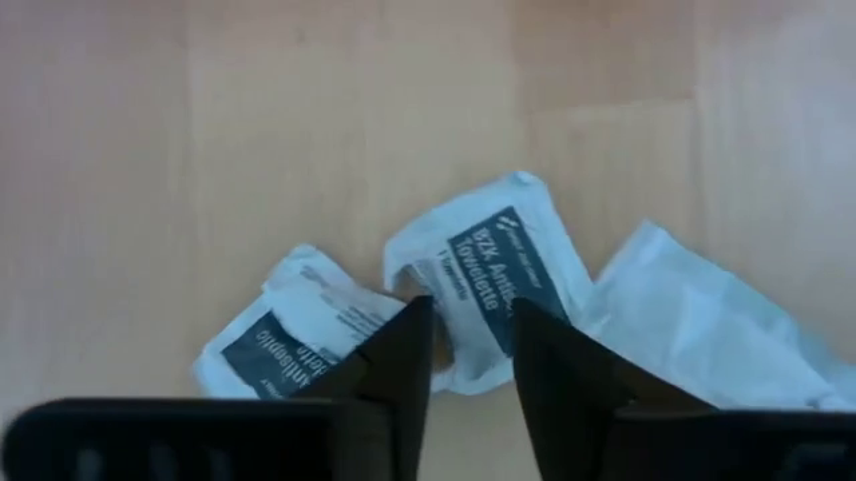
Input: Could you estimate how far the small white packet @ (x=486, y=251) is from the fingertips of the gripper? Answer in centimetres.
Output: Distance is 1.8 cm.
